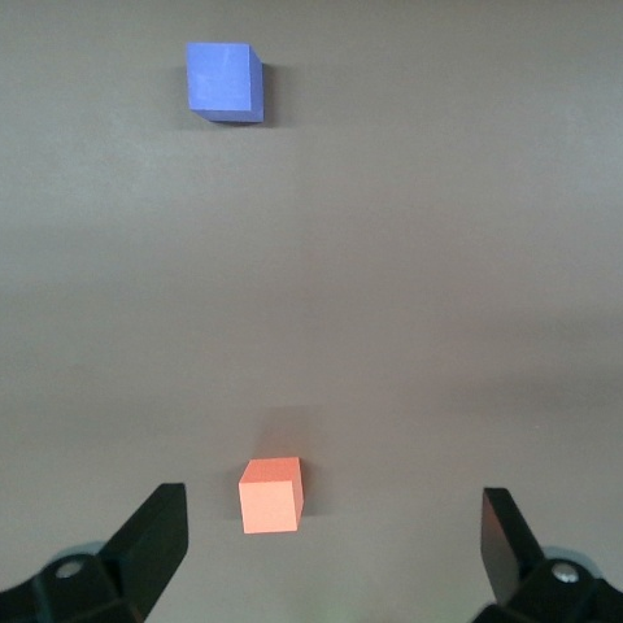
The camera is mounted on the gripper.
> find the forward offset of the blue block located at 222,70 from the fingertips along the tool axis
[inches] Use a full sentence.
Looking down the gripper's axis, the fingertips are behind the blue block located at 222,70 by 13.5in.
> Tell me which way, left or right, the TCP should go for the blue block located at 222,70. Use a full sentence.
With the gripper as reference, the blue block located at 222,70 sits to the left.
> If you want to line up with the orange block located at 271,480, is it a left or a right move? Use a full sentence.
For alignment with the orange block located at 271,480, the direction of travel is left.
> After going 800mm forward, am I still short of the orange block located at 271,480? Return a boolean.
False
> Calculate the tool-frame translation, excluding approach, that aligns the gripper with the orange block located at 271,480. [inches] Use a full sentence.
The sideways and vertical offset from the gripper's axis to the orange block located at 271,480 is 3.9in to the left and 6.8in down.
